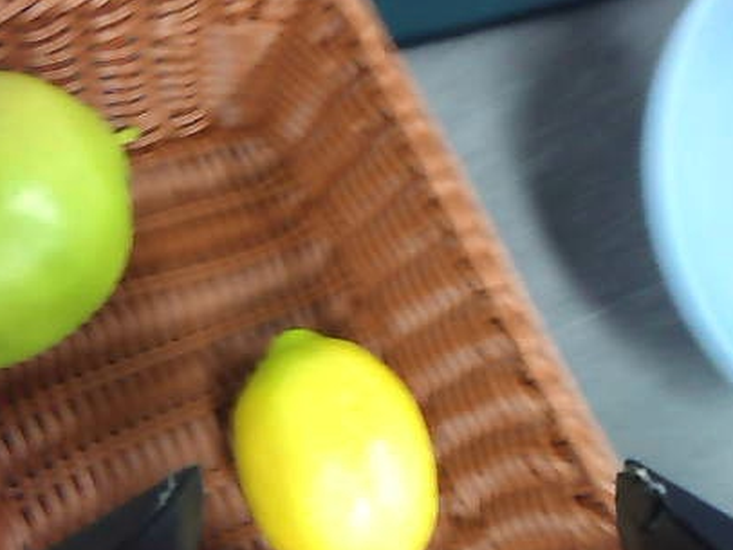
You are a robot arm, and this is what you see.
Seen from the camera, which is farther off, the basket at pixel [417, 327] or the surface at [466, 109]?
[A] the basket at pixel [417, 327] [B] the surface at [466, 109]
B
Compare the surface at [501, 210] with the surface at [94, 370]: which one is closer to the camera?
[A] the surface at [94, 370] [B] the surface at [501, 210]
A
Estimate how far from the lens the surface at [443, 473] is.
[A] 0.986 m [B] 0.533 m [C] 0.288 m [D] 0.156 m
C
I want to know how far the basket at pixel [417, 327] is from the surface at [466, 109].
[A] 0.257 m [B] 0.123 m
B
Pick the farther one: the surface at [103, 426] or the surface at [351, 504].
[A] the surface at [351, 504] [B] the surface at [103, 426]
B
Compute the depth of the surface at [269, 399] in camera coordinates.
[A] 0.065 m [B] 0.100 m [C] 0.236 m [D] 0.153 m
C
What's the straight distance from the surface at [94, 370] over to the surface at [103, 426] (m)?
0.018 m.
